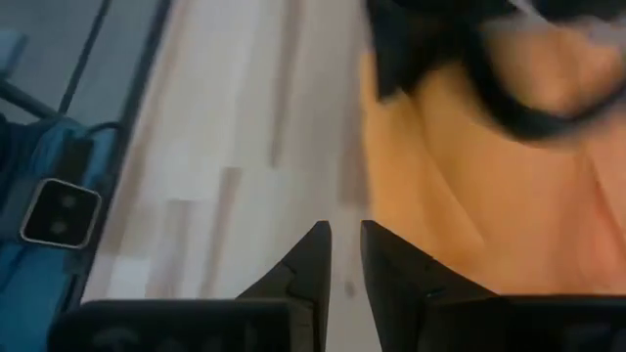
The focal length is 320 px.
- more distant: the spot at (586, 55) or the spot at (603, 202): The spot at (586, 55).
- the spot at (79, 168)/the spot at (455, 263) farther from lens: The spot at (79, 168).
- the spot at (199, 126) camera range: 25.8 cm.
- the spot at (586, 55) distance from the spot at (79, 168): 35.2 cm.
